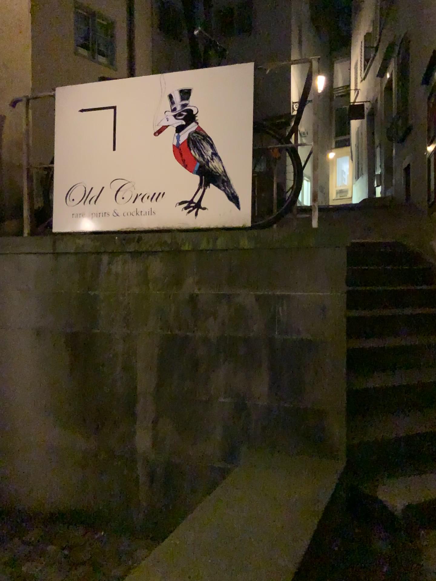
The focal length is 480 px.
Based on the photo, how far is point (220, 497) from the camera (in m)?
2.04

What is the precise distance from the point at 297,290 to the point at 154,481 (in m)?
1.37

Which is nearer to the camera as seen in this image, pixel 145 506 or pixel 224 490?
pixel 224 490

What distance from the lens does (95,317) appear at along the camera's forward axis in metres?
2.85

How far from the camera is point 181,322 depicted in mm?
2697

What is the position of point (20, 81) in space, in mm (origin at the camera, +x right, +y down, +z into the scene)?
(-1309, -1348, 3215)

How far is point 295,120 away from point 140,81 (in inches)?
42.2

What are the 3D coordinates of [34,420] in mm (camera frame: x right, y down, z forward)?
(-1131, 840, 2986)

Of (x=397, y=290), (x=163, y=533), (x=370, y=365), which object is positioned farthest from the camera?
(x=397, y=290)

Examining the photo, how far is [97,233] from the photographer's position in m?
2.85

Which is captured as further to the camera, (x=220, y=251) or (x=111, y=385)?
(x=111, y=385)

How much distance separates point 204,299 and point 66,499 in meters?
1.51

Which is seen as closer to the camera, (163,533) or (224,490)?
(224,490)

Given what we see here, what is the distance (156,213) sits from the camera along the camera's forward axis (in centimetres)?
278

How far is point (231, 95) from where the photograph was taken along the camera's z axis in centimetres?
269

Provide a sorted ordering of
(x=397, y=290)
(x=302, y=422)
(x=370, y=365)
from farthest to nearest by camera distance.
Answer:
1. (x=397, y=290)
2. (x=370, y=365)
3. (x=302, y=422)

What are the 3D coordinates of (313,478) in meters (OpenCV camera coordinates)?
(0.45, 0.90, 2.23)

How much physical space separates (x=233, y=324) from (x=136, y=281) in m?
0.62

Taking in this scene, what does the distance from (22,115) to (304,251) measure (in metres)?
2.11

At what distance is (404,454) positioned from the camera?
104 inches

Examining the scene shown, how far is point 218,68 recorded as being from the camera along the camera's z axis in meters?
2.74

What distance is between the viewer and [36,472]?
2.99 meters

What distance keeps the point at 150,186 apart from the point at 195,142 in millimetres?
359
